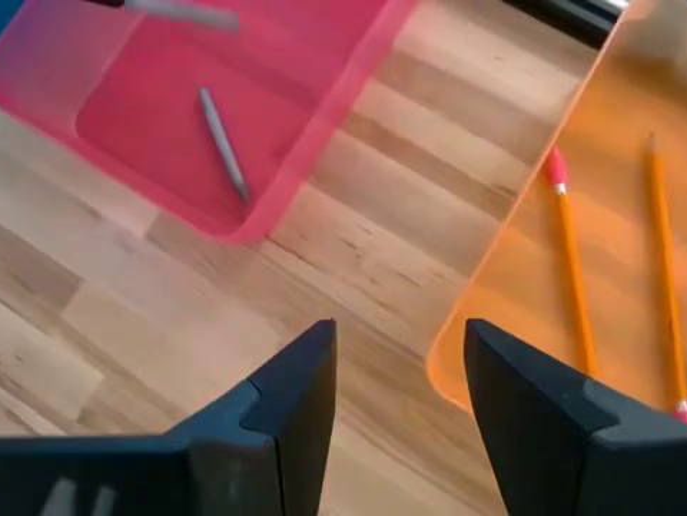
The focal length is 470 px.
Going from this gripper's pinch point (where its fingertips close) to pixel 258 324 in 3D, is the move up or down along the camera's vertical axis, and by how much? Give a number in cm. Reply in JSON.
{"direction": "down", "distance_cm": 2.4}

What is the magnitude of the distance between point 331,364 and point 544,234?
254 mm

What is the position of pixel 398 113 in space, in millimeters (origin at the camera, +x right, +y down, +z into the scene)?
(39, -100, 321)

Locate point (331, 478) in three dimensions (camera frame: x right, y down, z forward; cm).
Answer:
(-0.7, 13.8, 29.0)

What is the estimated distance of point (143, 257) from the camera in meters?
0.32

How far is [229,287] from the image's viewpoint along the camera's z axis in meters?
0.31

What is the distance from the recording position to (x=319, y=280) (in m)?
0.31

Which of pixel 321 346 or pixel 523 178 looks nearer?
pixel 321 346

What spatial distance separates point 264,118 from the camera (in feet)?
1.07

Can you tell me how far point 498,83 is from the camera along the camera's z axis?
0.32 meters

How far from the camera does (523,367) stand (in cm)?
7.8

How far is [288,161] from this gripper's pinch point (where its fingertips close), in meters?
0.20

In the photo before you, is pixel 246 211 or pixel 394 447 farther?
pixel 246 211

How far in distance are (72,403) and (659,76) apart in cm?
44.9

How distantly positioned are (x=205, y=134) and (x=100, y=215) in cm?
9.1

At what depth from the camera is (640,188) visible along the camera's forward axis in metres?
0.30

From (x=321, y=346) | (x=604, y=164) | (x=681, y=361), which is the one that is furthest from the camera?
(x=604, y=164)

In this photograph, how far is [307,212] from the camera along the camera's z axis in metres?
0.32

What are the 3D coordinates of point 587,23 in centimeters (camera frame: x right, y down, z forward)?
(17.0, -16.3, 31.4)

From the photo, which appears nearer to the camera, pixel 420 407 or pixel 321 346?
pixel 321 346

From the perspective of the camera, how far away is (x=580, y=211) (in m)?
0.30

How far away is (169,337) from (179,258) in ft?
0.17

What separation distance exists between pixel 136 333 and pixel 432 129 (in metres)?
0.24

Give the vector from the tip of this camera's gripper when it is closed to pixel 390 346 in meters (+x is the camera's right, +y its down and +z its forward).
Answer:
(0.015, 0.038, 0.191)

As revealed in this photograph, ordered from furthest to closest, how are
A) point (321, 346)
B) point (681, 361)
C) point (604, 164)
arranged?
1. point (604, 164)
2. point (681, 361)
3. point (321, 346)

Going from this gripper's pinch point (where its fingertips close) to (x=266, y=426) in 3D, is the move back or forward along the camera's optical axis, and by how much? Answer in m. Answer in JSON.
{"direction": "back", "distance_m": 0.049}

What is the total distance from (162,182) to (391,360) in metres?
0.20
